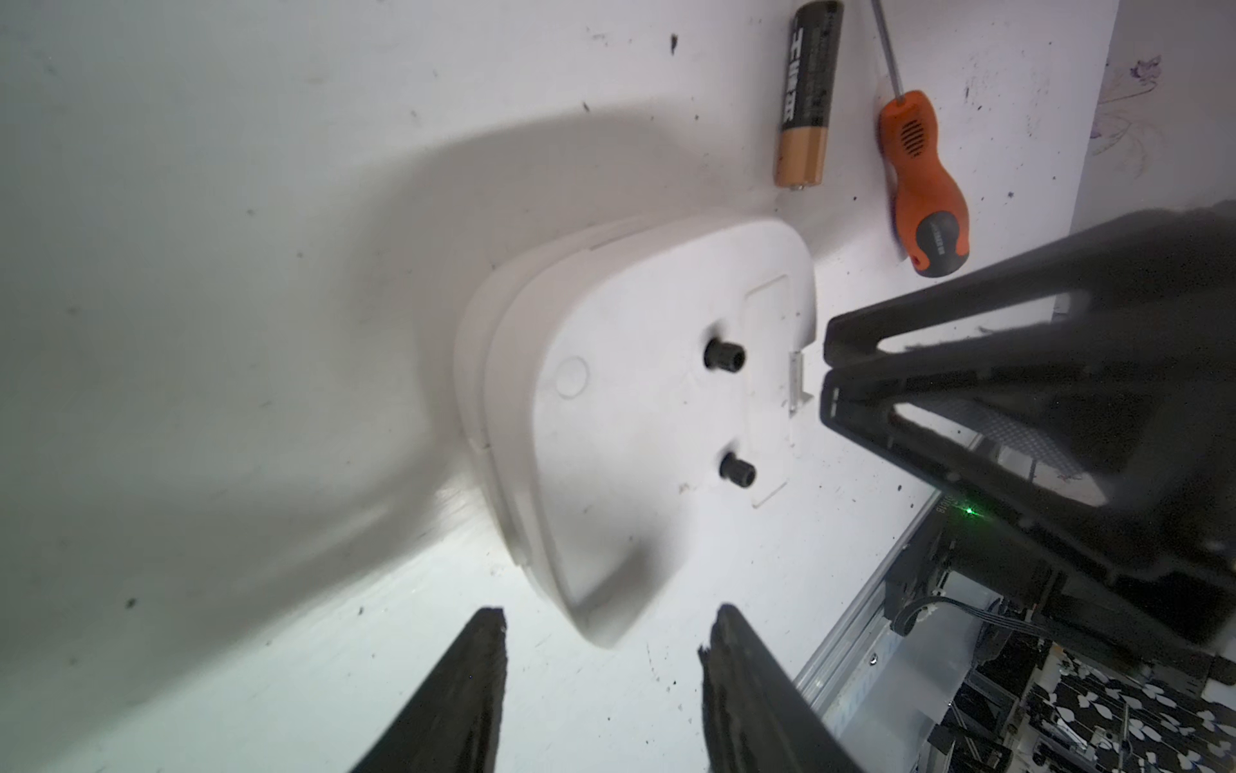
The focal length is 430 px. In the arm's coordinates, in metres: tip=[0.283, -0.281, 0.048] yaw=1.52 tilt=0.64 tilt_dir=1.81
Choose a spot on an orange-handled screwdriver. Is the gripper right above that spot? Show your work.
Orange-handled screwdriver: pixel (924, 187)
Where the gripper would land: (610, 625)
Error right in the image ≈ 0.181 m
Error up in the image ≈ 0.095 m
Image right, in the arm's axes = (cos(yaw), sin(yaw)) = (cos(1.52), sin(1.52)) = (0.051, 0.999)
Image up, in the arm's axes = (-sin(yaw), cos(yaw)) = (-0.999, 0.051)
Move = error right * image right + error up * image up = 0.181 * (0.051, 0.999) + 0.095 * (-0.999, 0.051) = (-0.086, 0.186) m
New position = tip + move = (0.283, -0.281) + (-0.086, 0.186) = (0.197, -0.095) m
Distance to move = sqrt((-0.086)^2 + 0.186^2) = 0.205 m
Lined up (within 0.02 m)? 0.205 >= 0.02, so no
